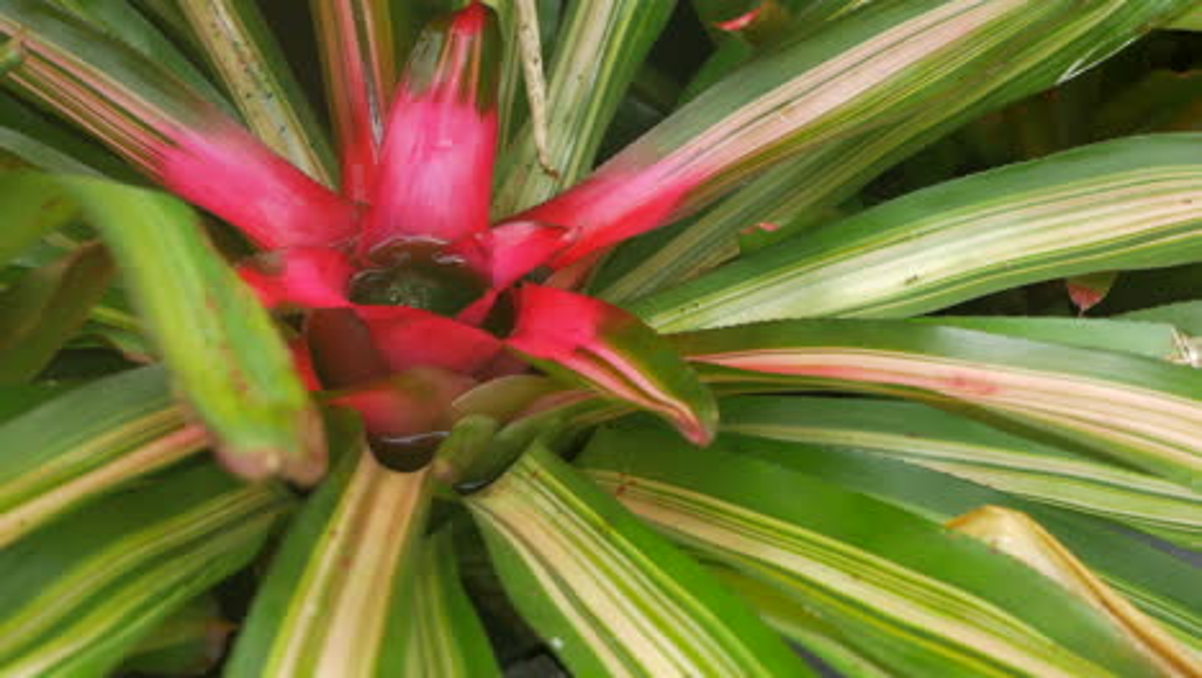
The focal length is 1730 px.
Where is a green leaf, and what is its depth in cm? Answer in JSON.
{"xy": [209, 332], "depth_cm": 40.8}
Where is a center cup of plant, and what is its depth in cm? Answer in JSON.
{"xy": [417, 278], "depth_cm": 61.3}
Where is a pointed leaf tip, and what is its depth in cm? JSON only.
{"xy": [612, 358], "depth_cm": 53.1}
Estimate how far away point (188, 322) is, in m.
0.407
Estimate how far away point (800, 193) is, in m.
0.742
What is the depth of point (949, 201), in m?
0.669
